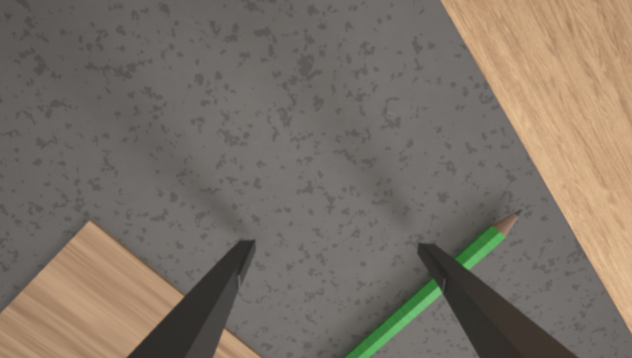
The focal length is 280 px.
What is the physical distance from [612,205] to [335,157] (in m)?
1.171

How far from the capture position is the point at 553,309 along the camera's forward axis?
0.489 feet

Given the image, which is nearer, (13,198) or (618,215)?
(13,198)

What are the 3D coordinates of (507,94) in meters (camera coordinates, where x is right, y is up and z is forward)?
(0.525, 0.232, 0.767)

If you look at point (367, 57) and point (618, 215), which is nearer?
point (367, 57)

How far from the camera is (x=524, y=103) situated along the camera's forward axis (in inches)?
30.49

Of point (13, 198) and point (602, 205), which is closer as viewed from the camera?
point (13, 198)

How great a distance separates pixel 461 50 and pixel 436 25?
15 millimetres

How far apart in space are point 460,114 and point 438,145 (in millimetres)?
16

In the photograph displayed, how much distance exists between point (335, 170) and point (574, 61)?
0.977 meters

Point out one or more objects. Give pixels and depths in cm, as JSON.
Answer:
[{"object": "pencil", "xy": [427, 293], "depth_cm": 13.6}]

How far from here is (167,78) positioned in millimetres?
114

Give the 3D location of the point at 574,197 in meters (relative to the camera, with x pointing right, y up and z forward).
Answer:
(0.789, -0.056, 0.851)

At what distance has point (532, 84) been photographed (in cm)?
76.2

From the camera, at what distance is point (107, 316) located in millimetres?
141

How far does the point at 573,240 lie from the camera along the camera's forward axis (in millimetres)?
139

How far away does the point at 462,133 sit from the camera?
0.405ft

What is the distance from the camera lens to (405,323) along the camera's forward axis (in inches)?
5.49
